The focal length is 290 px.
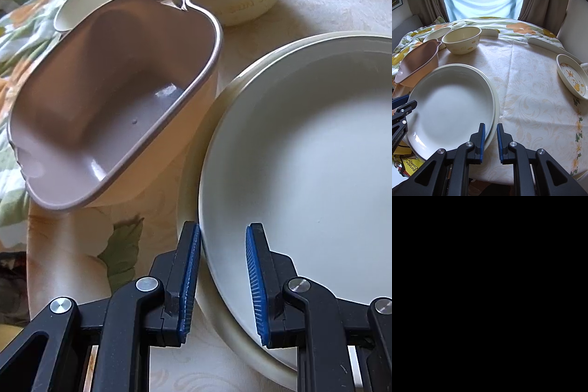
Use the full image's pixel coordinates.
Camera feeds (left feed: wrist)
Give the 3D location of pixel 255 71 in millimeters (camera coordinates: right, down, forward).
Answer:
(31, -66, 138)

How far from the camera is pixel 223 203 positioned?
0.130m

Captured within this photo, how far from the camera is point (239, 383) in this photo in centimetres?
13.2

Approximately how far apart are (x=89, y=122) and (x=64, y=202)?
11.1 centimetres

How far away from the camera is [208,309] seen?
0.382ft

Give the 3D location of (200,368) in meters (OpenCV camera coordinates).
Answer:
(0.000, 0.099, 0.142)

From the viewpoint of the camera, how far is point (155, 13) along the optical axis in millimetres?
173

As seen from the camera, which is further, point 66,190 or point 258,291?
point 66,190

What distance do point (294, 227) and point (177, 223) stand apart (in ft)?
0.181

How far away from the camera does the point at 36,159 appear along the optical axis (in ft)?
0.577

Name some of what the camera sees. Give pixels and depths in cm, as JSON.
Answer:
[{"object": "pink rectangular dish", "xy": [117, 107], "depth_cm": 22.1}]

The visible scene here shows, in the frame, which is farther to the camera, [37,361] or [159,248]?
[159,248]

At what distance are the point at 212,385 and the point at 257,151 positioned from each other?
133 mm

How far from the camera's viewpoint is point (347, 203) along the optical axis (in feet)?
0.414

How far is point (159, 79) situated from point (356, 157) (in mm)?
158

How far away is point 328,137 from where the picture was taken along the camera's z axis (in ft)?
0.443

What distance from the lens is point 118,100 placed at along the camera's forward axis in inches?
8.79

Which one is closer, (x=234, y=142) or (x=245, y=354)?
(x=245, y=354)
